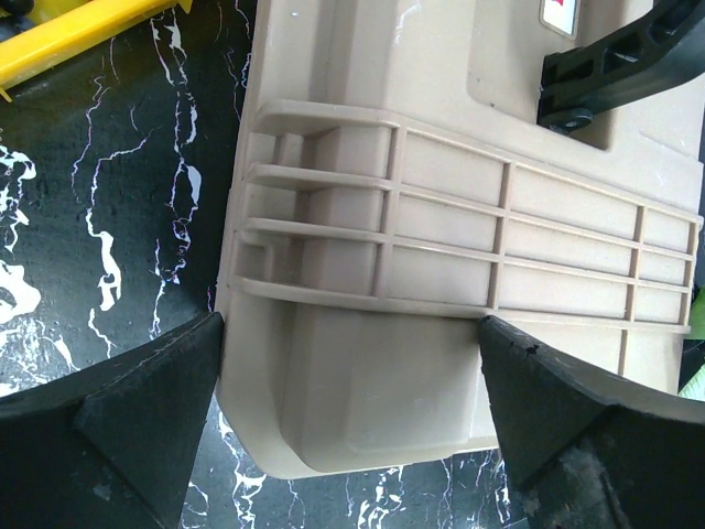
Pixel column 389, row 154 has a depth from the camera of 13.2 cm.
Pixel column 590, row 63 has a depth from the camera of 16.5 cm.
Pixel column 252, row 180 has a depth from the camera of 13.1 cm.
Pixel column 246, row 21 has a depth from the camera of 31.8 cm.
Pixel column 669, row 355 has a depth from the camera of 21.7 cm.
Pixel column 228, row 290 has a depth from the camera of 14.1 cm.
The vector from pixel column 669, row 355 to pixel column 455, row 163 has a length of 16.6 cm.
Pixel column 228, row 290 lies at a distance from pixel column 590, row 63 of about 16.1 cm.
